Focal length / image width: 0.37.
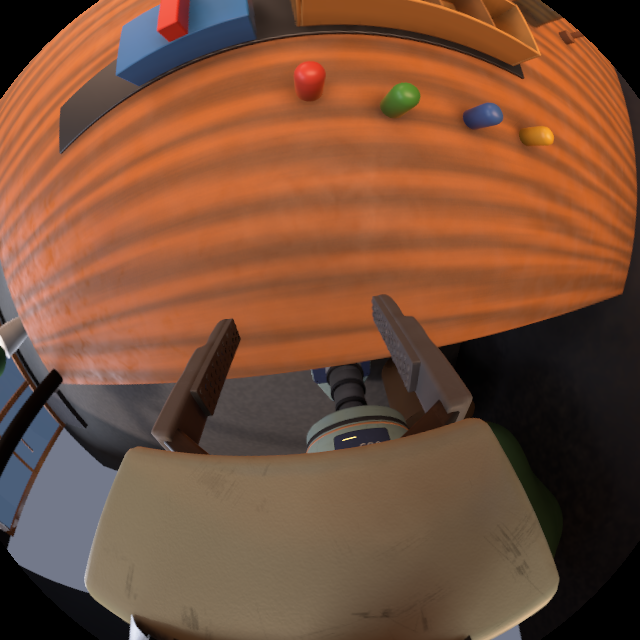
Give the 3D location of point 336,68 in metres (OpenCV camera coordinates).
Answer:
(0.016, -0.248, 0.134)

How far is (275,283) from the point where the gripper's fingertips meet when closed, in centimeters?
12.4

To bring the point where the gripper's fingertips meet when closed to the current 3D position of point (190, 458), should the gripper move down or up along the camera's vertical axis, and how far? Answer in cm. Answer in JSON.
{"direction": "down", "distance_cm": 3.0}

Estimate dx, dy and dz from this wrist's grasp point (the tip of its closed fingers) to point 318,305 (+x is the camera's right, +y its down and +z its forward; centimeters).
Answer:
(0.8, -1.5, 12.7)

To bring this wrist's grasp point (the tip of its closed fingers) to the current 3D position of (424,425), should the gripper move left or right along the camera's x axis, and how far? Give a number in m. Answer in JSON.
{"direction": "right", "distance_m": 0.039}

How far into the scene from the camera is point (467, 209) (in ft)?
0.69

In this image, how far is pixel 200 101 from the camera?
0.14 m

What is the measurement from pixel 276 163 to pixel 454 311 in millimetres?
274

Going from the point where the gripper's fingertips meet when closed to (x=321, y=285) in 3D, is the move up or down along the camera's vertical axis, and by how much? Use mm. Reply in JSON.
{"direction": "up", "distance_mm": 36}

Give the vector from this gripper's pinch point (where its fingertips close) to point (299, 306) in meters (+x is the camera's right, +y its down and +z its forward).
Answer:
(-0.013, -0.014, 0.126)

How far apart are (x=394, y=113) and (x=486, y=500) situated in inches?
10.14

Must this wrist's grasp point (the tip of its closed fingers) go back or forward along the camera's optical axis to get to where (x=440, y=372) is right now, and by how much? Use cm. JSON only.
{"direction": "back", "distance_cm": 6.5}

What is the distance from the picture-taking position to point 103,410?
1.85 metres

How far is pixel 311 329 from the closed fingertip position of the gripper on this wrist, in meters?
0.14

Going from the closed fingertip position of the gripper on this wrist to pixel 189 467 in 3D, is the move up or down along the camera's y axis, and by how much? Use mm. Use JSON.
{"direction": "down", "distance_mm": 31}

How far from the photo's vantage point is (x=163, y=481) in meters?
0.03

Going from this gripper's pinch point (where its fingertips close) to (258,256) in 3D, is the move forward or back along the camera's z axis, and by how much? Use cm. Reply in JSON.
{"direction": "forward", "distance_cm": 9.6}

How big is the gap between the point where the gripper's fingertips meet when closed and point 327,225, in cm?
12.7

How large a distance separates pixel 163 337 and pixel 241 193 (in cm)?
21.5

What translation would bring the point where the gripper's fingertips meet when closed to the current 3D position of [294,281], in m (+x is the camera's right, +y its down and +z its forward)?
(-0.017, -0.040, 0.112)
